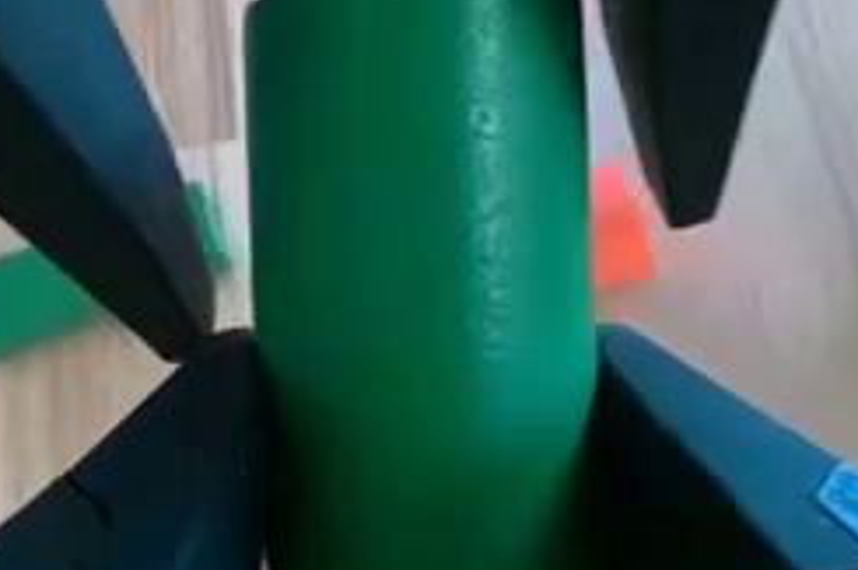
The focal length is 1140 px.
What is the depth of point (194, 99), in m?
0.337
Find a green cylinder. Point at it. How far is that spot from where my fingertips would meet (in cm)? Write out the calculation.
Where the fingertips would meet: at (415, 379), depth: about 10.9 cm
Green cylinder: at (414, 75), depth: about 9.1 cm
Ahead = object depth - fingertip depth = 9.1 - 10.9 = -1.8 cm
Right of the fingertips: about -0.2 cm
Down from the fingertips: about -2.7 cm
Total distance = sqrt(ahead^2 + right^2 + down^2) = sqrt((-1.8)^2 + (-0.2)^2 + (-2.7)^2) = 3.3 cm
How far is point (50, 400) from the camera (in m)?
0.313
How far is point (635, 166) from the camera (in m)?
0.301
